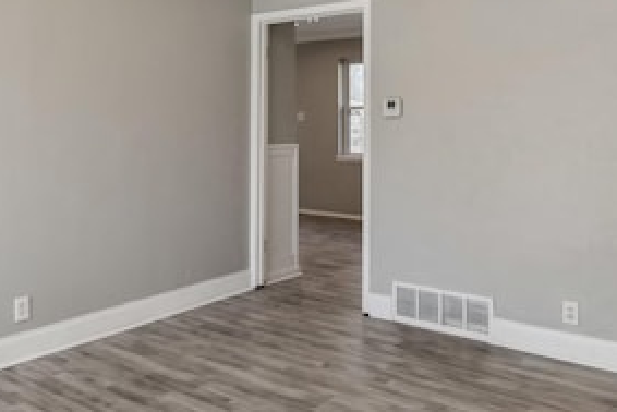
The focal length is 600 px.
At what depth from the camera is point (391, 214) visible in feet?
13.9

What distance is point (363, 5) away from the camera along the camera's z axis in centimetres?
417

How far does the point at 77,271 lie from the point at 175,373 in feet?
2.97

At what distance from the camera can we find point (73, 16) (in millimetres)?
3452

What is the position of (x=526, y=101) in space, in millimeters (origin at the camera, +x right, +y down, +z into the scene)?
(1285, -643, 3653)

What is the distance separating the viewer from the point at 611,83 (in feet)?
11.1

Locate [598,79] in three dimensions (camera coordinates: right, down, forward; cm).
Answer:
(160, -72, 343)

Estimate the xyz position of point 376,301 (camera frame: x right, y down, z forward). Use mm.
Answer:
(451, 637, 4383)

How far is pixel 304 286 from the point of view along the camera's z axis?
17.1ft

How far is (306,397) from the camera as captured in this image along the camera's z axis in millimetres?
3150

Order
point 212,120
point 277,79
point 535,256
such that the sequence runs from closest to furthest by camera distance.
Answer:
1. point 535,256
2. point 212,120
3. point 277,79

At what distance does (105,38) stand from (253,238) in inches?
80.8

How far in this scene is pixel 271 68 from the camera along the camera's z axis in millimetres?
5199

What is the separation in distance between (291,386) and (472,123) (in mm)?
1923

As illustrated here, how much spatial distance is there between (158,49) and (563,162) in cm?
267

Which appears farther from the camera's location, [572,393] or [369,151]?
[369,151]

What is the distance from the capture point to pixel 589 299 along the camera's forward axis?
11.8 feet

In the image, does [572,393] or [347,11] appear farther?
[347,11]

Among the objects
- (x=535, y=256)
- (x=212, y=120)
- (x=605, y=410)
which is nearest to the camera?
(x=605, y=410)

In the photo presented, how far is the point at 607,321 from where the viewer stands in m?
3.57

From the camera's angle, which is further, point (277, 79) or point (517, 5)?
point (277, 79)

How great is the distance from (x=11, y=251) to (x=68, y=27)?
135 cm

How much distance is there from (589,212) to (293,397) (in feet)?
6.31
